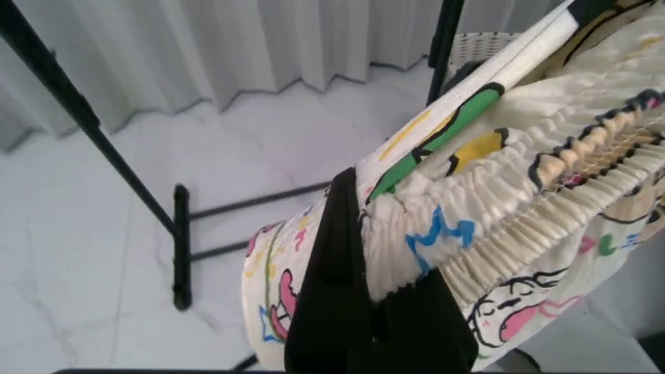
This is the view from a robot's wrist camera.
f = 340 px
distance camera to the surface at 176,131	50.0 inches.
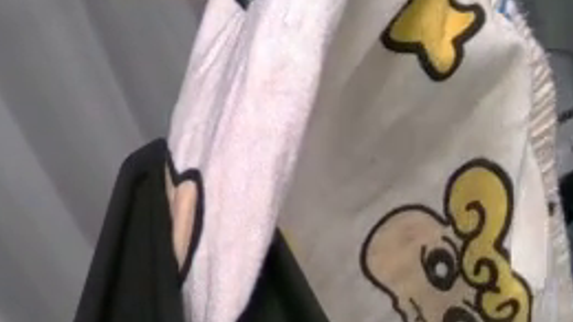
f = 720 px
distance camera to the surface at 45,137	51.6 inches.
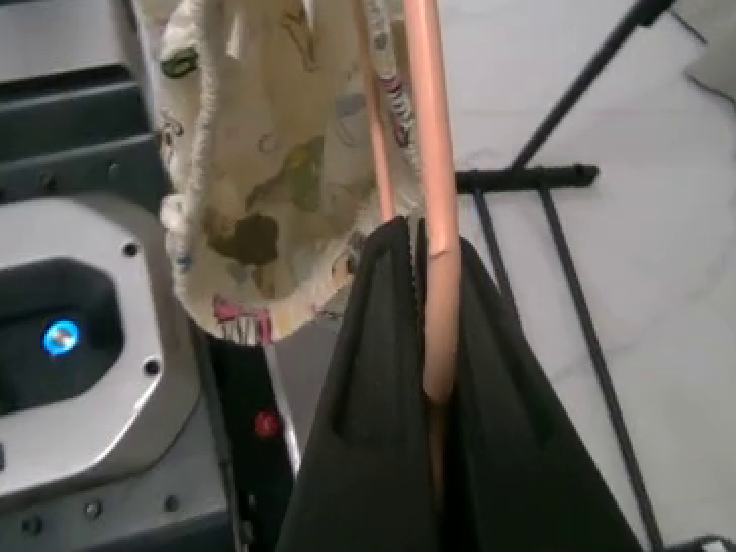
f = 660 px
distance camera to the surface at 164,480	11.7 inches.
